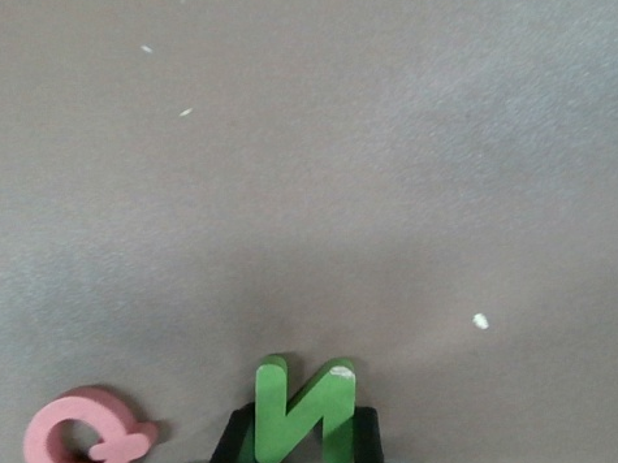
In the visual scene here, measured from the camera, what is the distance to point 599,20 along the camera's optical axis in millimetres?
142

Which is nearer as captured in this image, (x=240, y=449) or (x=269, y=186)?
(x=240, y=449)

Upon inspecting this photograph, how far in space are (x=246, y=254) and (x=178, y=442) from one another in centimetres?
6.4

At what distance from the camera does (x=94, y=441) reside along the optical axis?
161mm

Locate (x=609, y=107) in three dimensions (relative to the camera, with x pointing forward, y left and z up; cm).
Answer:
(14.3, -8.8, 3.6)

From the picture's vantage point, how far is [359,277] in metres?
0.151

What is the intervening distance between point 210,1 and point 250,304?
0.091 metres

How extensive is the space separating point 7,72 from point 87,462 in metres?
0.124

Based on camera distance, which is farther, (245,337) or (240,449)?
(245,337)

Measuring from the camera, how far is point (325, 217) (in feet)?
0.496

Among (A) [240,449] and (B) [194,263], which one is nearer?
(A) [240,449]

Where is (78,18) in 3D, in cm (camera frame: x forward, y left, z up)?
(15.6, 6.9, 6.3)

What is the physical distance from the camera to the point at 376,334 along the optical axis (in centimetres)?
15.1

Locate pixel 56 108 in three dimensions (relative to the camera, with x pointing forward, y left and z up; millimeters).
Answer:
(158, 76, 37)

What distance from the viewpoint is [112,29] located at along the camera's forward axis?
155 mm

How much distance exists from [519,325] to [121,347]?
123 millimetres

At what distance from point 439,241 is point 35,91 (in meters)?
0.130

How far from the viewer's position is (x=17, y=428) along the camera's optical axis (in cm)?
16.3

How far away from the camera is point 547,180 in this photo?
0.476 ft

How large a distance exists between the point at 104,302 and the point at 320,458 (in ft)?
0.272

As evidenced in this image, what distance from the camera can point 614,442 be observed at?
146 millimetres
